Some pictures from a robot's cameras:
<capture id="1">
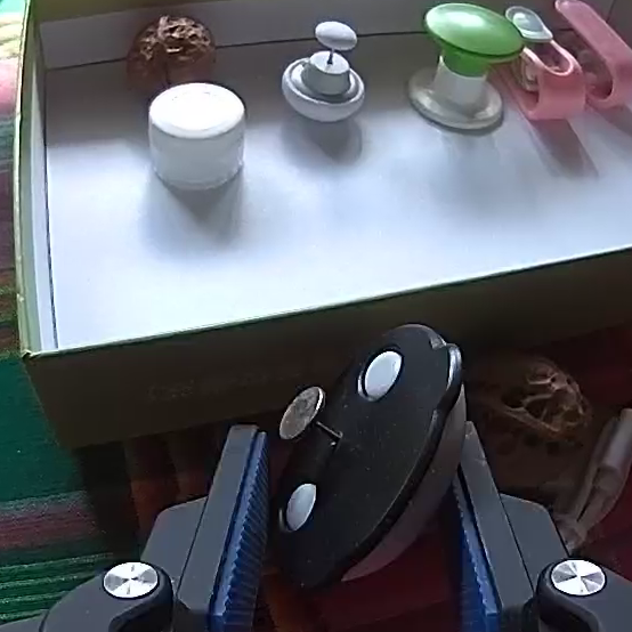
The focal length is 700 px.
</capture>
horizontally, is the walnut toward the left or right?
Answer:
left
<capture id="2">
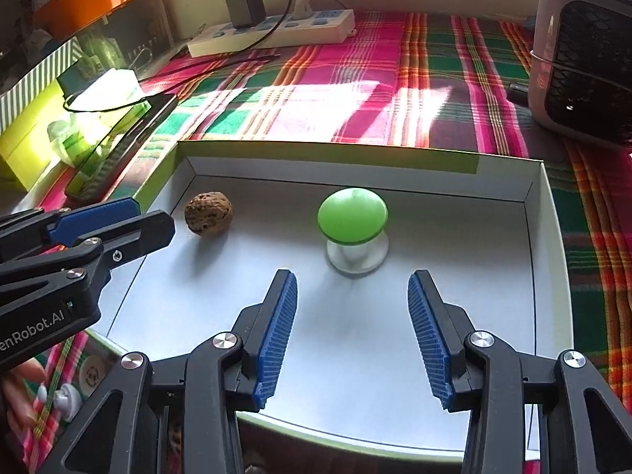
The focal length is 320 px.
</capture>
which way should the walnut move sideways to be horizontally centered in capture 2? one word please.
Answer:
right
